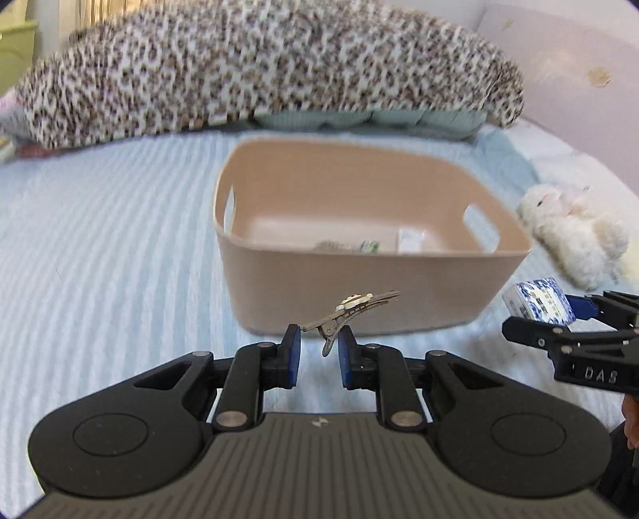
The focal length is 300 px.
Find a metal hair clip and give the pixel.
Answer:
(348,310)

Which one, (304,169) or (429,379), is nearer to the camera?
(429,379)

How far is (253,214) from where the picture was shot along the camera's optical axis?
358mm

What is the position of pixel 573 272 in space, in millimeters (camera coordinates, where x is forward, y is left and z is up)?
(337, -392, -20)

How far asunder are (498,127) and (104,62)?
107.6 centimetres

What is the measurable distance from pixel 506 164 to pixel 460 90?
0.739 ft

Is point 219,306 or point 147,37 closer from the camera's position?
point 219,306

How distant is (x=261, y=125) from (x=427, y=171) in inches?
16.63

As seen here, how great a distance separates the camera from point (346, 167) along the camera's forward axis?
347 millimetres

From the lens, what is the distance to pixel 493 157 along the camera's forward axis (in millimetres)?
673

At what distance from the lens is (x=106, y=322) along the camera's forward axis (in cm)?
22.7

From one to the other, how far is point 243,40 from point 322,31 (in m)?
0.164

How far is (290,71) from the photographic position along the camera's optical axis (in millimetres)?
513

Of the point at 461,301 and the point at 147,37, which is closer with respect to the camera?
the point at 461,301

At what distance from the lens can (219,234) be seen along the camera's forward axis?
0.593 ft

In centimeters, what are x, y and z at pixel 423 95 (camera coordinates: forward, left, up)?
(60.7, -24.6, 39.7)

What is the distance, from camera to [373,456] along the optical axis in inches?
1.89

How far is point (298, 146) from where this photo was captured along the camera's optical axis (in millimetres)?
321
